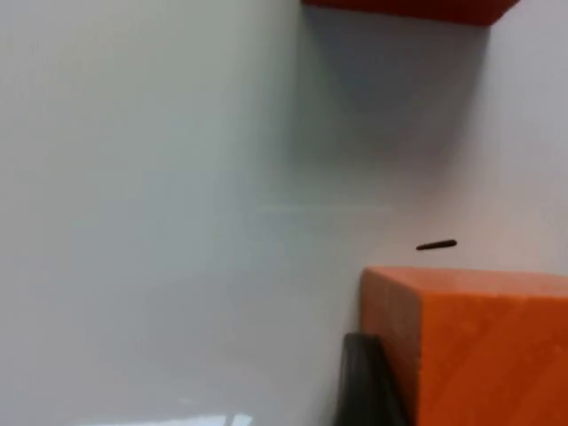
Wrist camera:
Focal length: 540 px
Is distance camera to the spot at pixel [489, 334] smaller than 0.04m?
=> No
What is the true 3D distance from the spot at pixel [303, 143] to the spot at pixel [267, 224]?
=> 0.022m
The spot at pixel [406, 146] and the spot at pixel [337, 332]: distance?
=> 0.048m
Quick one: depth of the spot at pixel [248, 289]?
=> 0.130m
Tell me the distance between the camera and the spot at pixel [406, 146].
=> 0.132m
Tell me the distance between the camera and the spot at pixel [541, 91].
=> 0.133m
Quick sanity check: the spot at pixel [303, 143] more than 0.2m out from the camera?
=> No
From this vantage point, how far off is the spot at pixel [337, 332]?
=> 0.131m
